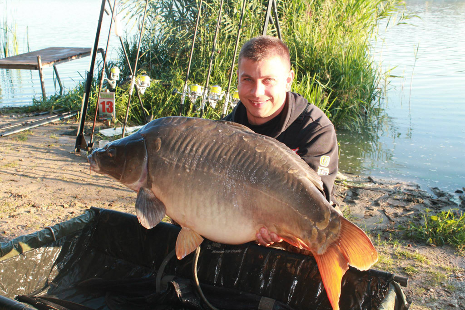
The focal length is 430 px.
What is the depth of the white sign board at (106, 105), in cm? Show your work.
Opposite edges: (107, 91), (107, 119)
True size ≈ 29.8 cm
Size in the image = 119 - 91 = 28 px
Depth = focal length * true size / size in the image = 430 * 29.8 / 28 = 457.6 cm
